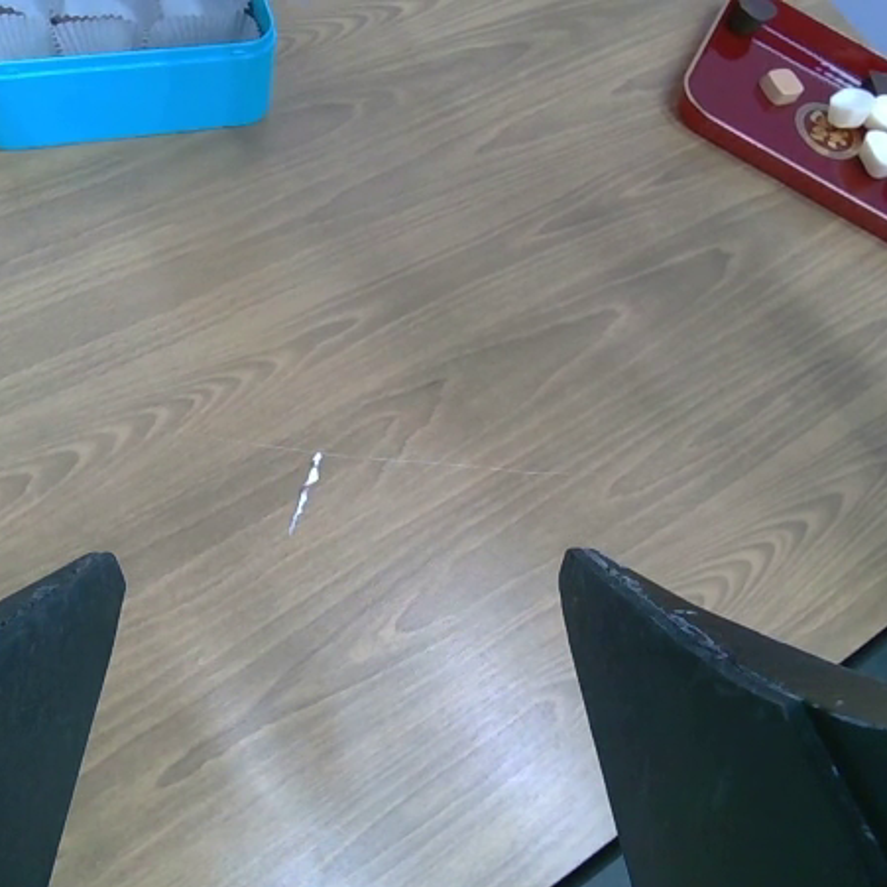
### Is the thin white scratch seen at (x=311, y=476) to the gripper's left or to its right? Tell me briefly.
That's left.

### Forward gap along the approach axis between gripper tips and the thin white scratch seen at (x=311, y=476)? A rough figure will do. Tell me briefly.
It's 19cm.

